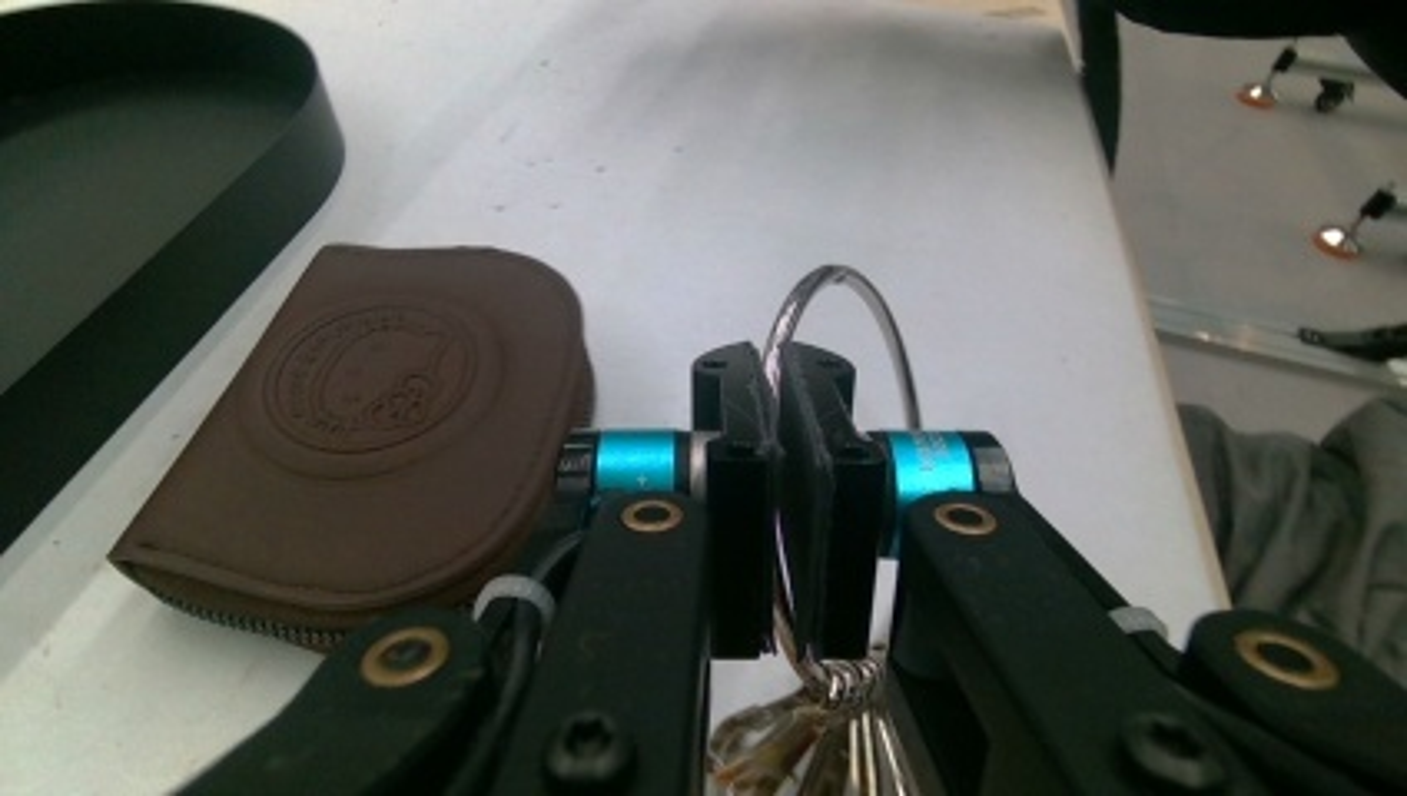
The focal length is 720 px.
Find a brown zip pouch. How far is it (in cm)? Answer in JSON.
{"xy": [350, 499], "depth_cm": 14.9}
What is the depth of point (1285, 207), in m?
1.406
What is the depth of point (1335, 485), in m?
0.302
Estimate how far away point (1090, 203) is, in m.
0.277
